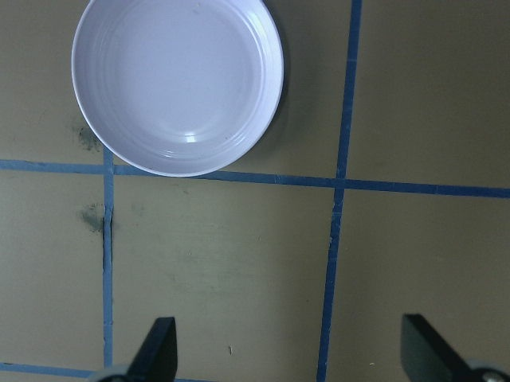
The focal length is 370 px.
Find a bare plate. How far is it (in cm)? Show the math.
Location: (174, 80)
Endpoints: (73, 88), (282, 88)
Span in pixels = 282 − 73 = 209 px
True span ≈ 19.7 cm
Depth = focal length × true span ÷ span in pixels = 370 × 19.7 ÷ 209 = 34.9 cm
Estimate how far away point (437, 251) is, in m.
0.384
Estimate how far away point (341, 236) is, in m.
0.386
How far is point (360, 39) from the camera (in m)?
0.356
